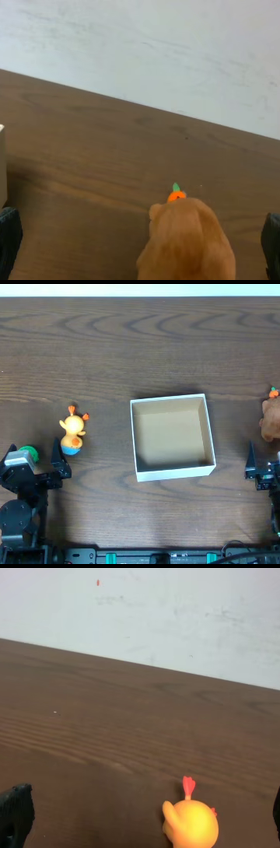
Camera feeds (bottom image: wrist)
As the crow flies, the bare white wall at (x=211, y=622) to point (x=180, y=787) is 372 mm.
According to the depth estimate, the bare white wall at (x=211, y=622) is 533 mm from the camera.
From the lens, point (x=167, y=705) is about 472 mm away.
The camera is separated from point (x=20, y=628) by 622 mm.
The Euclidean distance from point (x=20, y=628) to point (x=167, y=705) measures 417 mm.
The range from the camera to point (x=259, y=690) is 578 mm.
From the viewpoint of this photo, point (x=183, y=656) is 586 mm away.
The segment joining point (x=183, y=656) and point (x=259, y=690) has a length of 193 mm.
